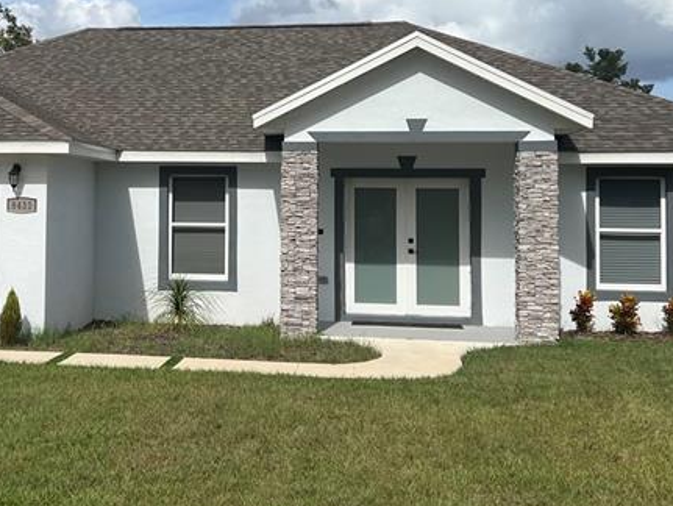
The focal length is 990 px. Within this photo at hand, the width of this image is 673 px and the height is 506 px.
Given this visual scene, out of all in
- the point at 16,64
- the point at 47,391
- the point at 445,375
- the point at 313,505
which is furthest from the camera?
the point at 16,64

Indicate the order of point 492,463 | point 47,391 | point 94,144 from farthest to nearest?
point 94,144 → point 47,391 → point 492,463

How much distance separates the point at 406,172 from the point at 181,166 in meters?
3.54

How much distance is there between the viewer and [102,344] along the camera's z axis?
522 inches

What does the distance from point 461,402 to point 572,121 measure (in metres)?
5.89

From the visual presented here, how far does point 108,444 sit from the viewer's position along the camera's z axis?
25.4 feet

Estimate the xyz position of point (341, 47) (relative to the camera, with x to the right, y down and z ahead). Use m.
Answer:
(0.09, -4.13, 19.94)

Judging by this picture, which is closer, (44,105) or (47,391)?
(47,391)

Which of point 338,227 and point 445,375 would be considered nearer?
point 445,375

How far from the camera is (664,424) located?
9472mm

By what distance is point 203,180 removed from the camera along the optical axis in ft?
51.8

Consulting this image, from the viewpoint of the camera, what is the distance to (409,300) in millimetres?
16229

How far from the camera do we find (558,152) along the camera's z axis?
15202 millimetres

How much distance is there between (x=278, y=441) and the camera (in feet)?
26.8

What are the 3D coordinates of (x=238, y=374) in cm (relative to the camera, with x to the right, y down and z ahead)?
(-113, 135, 1136)

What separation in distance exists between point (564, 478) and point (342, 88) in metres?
8.37

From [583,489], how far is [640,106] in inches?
442

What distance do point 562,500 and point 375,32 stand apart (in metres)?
15.2

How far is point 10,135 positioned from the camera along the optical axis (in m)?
13.2

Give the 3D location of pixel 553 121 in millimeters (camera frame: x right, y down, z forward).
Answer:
(3003, -1895, 14604)

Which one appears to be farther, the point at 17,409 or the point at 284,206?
the point at 284,206

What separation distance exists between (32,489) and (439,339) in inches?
354

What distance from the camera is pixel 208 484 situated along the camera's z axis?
682cm
